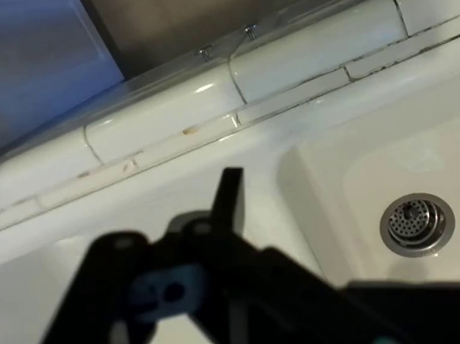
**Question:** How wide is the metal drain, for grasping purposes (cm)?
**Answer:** 11.4

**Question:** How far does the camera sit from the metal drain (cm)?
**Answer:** 68.1

